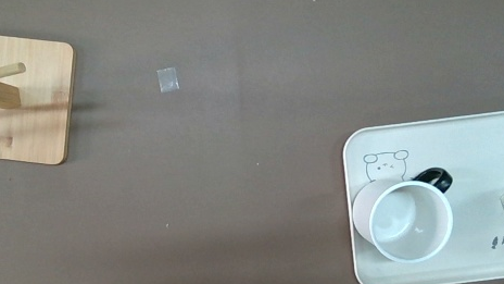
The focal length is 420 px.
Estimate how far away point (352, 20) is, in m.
0.55
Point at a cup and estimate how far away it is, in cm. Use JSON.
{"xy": [400, 215], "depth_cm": 56.0}
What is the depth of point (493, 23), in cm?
54.5
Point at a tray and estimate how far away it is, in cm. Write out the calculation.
Location: (494, 152)
Opposite edges: (445, 119), (465, 282)
Apparent size = sqrt((465 - 445)^2 + (282 - 119)^2) = 164 px
Real size ≈ 22.1 cm
Distance = focal length * real size / apparent size = 420 * 22.1 / 164 = 56.6 cm
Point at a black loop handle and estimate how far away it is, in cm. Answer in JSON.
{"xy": [437, 176], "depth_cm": 53.5}
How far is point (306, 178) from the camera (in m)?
0.56
